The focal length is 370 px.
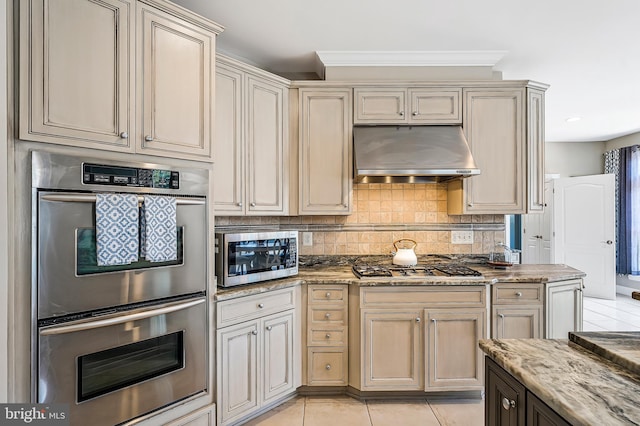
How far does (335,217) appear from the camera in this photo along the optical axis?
11.0ft

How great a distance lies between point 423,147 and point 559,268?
159 cm

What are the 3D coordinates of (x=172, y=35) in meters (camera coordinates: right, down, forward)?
(-0.77, -0.93, 1.95)

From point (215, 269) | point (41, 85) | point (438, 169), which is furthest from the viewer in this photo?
point (438, 169)

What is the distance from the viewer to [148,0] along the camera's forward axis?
1.82 m

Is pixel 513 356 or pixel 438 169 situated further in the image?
pixel 438 169

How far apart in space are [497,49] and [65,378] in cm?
354

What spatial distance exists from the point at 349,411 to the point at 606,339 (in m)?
1.75

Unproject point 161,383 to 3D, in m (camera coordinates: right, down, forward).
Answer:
(-0.81, 0.87, 1.89)

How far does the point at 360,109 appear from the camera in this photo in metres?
3.01

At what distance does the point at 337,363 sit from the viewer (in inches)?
106

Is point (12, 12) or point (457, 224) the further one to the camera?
point (457, 224)

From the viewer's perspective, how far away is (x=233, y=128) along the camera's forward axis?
8.59ft

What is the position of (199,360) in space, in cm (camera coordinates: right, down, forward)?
(-67, 82, 206)

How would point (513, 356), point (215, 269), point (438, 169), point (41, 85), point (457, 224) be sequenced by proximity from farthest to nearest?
point (457, 224), point (438, 169), point (215, 269), point (41, 85), point (513, 356)

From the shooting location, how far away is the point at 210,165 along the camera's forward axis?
2135mm

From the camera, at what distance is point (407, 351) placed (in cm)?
262

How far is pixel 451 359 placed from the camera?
2623 mm

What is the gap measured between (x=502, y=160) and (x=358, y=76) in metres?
1.39

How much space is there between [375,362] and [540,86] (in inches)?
101

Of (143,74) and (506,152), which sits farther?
(506,152)

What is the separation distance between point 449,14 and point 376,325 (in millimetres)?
2176

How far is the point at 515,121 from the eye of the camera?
304 cm
